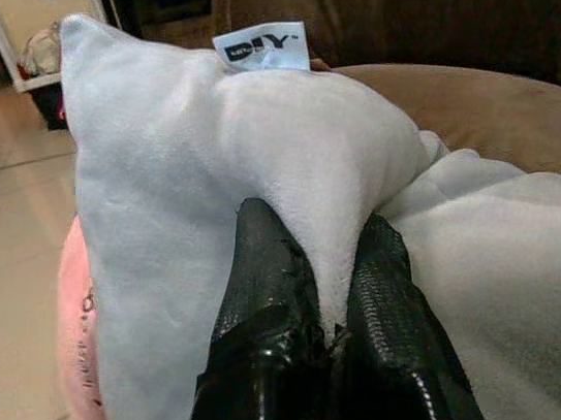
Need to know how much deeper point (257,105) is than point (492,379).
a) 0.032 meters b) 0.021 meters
b) 0.021 meters
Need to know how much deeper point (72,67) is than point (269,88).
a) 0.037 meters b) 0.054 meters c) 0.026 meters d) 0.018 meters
a) 0.037 meters
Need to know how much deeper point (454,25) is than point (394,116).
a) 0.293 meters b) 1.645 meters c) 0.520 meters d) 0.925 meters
c) 0.520 meters
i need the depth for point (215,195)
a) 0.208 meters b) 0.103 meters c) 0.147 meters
b) 0.103 meters
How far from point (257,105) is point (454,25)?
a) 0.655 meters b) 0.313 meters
a) 0.655 meters
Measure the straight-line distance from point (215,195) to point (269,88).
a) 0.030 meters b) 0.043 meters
a) 0.030 meters
